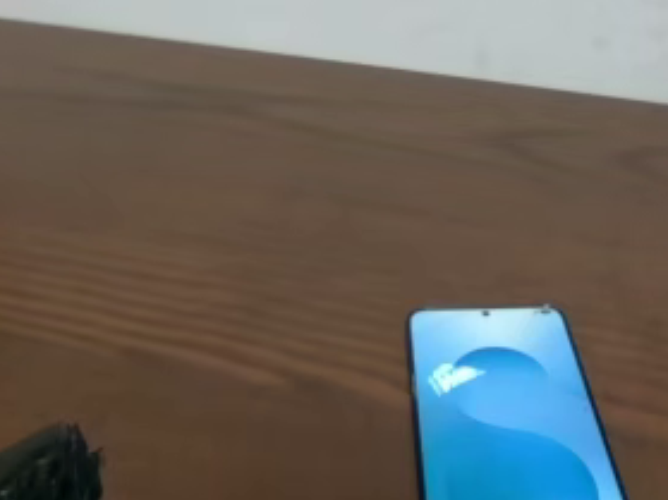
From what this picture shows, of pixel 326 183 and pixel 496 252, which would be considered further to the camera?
pixel 326 183

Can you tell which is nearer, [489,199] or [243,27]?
[489,199]

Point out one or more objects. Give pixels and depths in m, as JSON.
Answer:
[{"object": "phone", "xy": [523, 467], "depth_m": 0.290}]

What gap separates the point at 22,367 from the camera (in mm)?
353

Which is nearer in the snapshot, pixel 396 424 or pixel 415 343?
pixel 396 424

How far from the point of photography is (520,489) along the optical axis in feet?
0.925

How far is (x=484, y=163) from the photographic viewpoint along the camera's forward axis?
1.623 ft

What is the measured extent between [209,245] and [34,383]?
0.113 metres

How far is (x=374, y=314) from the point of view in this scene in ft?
1.236

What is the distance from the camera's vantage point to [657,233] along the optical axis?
1.407 ft

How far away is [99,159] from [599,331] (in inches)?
12.51

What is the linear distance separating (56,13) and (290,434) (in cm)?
50.1

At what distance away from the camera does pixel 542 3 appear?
1.825 ft

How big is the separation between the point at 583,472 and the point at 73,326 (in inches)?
9.12

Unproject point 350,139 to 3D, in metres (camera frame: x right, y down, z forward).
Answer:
(0.013, -0.074, 0.519)

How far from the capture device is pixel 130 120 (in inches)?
21.27

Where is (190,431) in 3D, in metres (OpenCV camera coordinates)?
(-0.055, 0.071, 0.321)

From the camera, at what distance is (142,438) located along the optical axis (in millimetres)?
319
